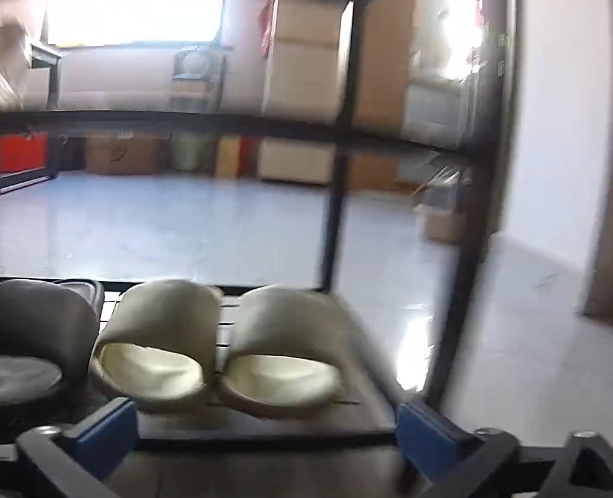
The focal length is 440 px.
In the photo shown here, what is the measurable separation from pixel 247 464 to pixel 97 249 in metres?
0.727

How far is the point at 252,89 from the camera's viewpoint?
2.921 metres

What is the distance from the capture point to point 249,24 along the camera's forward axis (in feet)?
9.296

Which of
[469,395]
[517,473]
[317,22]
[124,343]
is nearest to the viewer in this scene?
[517,473]

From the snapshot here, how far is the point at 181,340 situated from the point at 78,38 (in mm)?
3184

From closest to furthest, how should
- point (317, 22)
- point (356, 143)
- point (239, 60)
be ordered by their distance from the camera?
1. point (356, 143)
2. point (317, 22)
3. point (239, 60)

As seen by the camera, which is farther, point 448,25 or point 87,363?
point 448,25

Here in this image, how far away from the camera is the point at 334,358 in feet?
1.128

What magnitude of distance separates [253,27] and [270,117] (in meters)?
3.038

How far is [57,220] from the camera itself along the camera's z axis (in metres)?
1.156

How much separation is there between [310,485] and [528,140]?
3.440 feet

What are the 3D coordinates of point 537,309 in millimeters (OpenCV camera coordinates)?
(485, 113, 833)

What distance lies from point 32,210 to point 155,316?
1242mm

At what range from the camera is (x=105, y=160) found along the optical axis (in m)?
2.468

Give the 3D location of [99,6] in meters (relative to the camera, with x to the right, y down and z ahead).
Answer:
(-1.418, -1.797, 2.591)

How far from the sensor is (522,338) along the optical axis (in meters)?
0.670

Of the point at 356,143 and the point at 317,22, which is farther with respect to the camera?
the point at 317,22

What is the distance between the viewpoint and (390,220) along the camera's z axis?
5.659 ft

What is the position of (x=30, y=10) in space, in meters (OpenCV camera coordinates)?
(-1.799, -1.707, 2.267)

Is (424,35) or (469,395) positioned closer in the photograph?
(469,395)

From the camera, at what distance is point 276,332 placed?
34.8 centimetres

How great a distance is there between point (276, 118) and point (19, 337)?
24.7cm

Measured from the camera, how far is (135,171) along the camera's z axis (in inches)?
102.29
